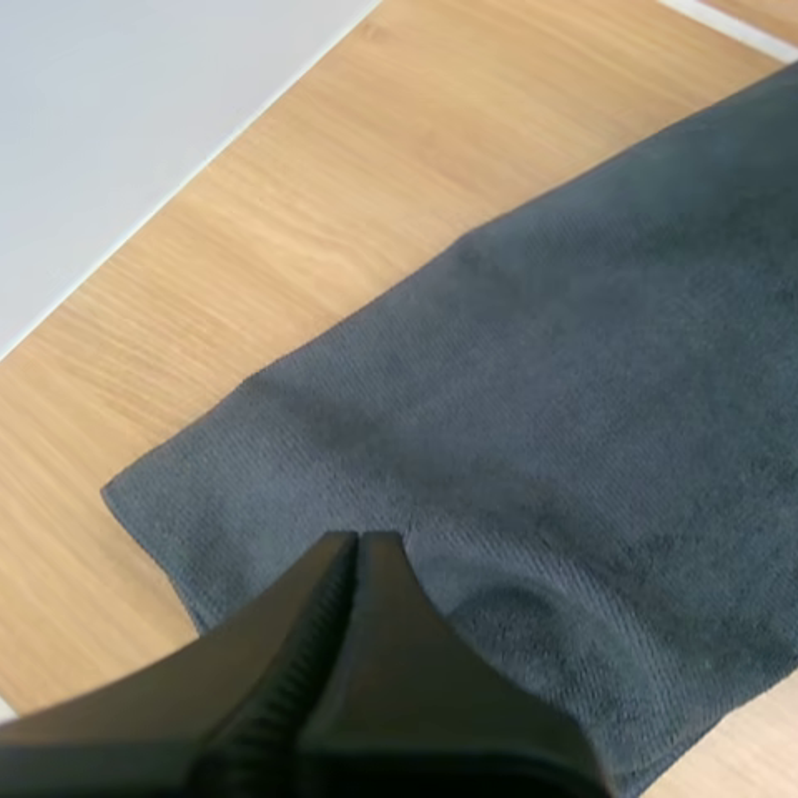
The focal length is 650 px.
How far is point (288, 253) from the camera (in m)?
0.291
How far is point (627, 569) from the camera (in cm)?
22.9
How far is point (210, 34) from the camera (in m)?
0.332
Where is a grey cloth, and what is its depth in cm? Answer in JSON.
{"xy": [645, 419], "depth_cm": 25.1}
